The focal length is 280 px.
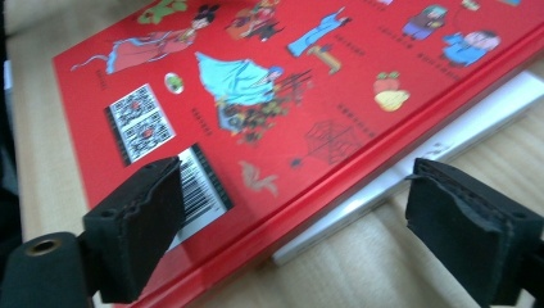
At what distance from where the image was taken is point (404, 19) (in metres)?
0.13

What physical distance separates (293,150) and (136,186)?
5.6cm

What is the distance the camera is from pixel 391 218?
116mm

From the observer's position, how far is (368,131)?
0.338ft

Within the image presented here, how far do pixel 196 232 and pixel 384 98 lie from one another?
86mm

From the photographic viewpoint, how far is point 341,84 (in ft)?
0.38

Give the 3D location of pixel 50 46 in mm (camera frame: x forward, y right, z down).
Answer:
(227, -181, -88)

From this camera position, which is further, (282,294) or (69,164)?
(69,164)

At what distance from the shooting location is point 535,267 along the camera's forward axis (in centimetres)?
5.4

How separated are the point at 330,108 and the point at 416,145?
0.116ft

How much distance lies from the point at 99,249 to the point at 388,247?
0.10 m

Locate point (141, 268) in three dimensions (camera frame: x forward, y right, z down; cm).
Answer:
(6.4, -3.0, 2.6)

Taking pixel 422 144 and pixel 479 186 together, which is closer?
pixel 479 186

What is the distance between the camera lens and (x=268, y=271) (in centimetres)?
11.5

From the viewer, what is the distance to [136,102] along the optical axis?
0.441 feet

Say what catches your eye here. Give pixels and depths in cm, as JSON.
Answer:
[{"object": "red book", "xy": [270, 84], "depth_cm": 12.3}]

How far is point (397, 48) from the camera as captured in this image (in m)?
0.12

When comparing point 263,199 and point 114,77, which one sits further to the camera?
point 114,77
